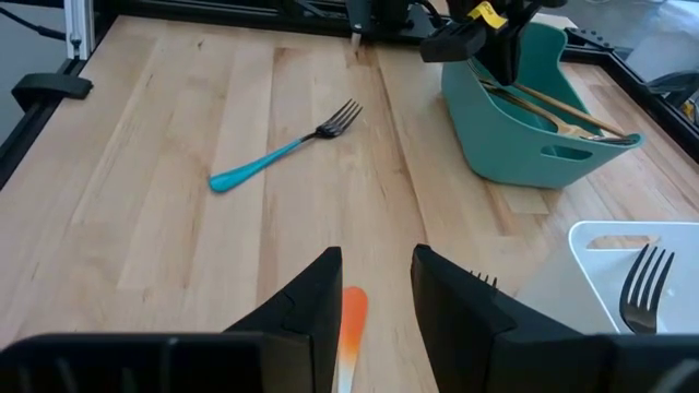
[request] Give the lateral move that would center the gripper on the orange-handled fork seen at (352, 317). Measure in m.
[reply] 0.007 m to the left
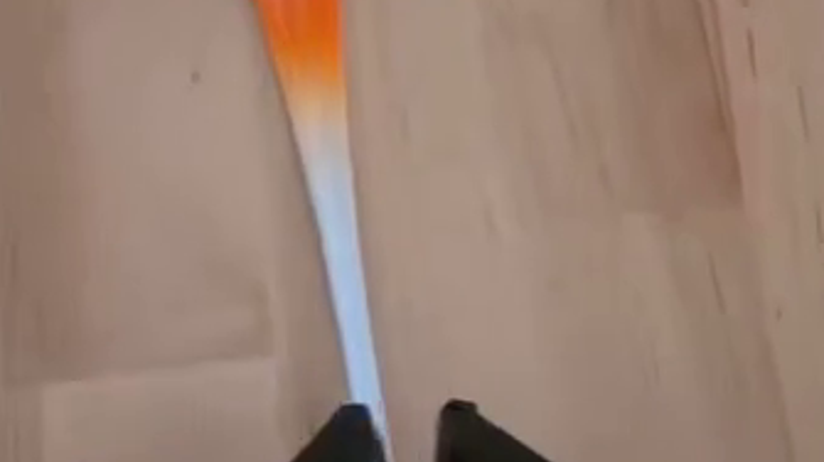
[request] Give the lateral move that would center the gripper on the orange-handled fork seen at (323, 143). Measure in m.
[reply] 0.013 m to the left
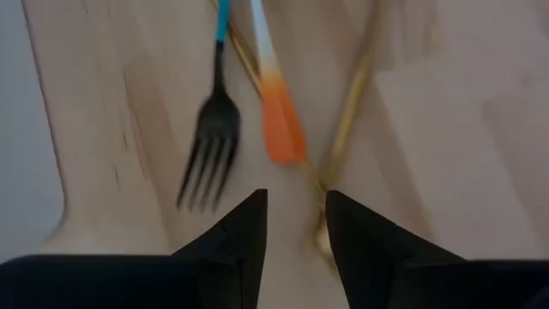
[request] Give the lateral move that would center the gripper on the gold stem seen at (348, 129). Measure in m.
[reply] 0.029 m to the right
